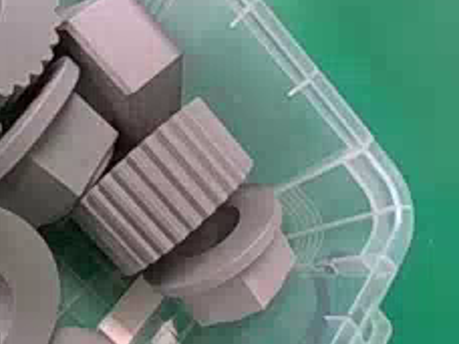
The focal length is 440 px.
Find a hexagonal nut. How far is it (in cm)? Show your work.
Location: (61, 165)
Endpoints: (33, 149), (83, 193)
Size in the image = sqrt((83 - 33)^2 + (193 - 149)^2) = 67 px
Physical size: about 3.2 cm
Distance from the camera = focal length * physical size / size in the image = 440 * 3.2 / 67 = 21.0 cm
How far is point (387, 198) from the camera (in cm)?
24.2
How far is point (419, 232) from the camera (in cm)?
45.5
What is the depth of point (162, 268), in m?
0.268
